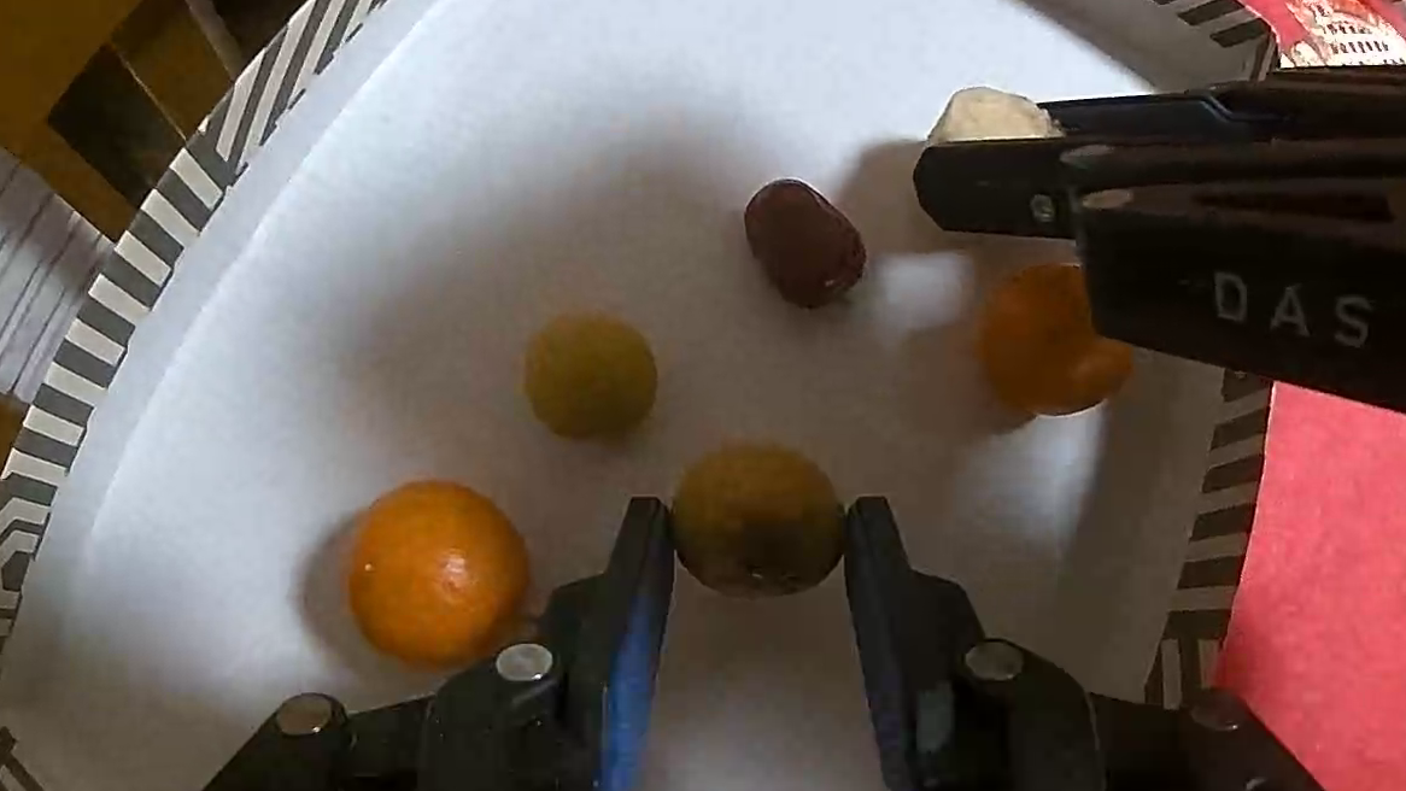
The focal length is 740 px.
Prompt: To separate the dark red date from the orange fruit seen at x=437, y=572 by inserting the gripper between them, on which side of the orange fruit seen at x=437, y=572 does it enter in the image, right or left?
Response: right

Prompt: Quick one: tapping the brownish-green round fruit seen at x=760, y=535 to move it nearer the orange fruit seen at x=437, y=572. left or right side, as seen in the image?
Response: right

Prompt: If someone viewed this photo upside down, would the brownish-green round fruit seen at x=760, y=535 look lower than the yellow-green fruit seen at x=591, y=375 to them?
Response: no

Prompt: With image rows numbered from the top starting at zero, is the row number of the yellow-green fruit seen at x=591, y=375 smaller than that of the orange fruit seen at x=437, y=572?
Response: yes

